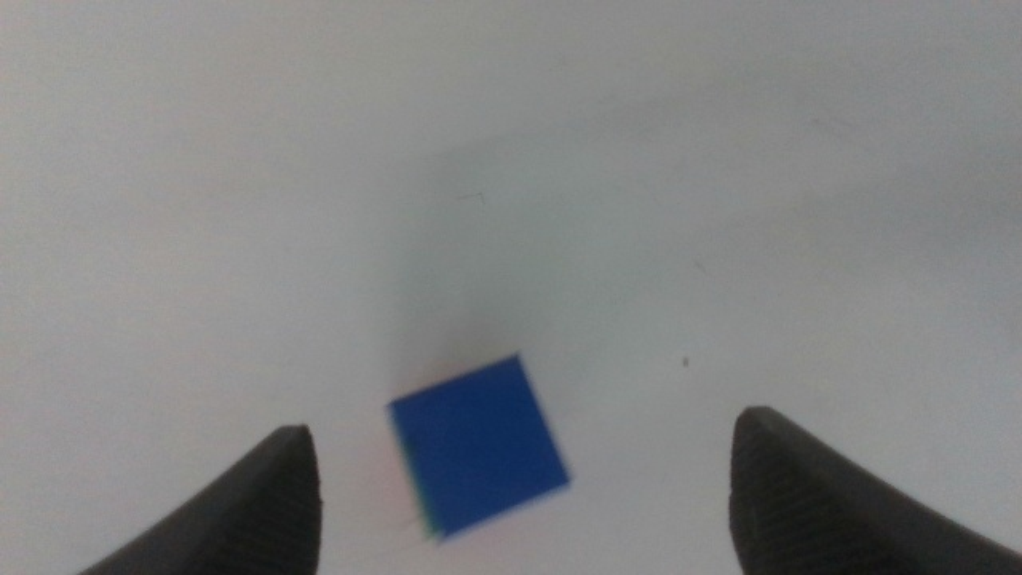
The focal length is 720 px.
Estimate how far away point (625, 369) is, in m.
0.409
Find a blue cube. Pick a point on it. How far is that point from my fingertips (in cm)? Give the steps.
Where the fingertips would meet: at (534, 476), depth ≈ 11.9 cm
Blue cube: at (478, 443), depth ≈ 26.8 cm
Ahead = object depth - fingertip depth = 26.8 - 11.9 = 14.9 cm
Right of the fingertips ≈ -1.6 cm
Down from the fingertips ≈ 2.6 cm
Total distance = sqrt(ahead^2 + right^2 + down^2) = sqrt(14.9^2 + (-1.6)^2 + 2.6^2) = 15.2 cm
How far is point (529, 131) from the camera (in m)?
0.459
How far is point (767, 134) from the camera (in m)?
0.480
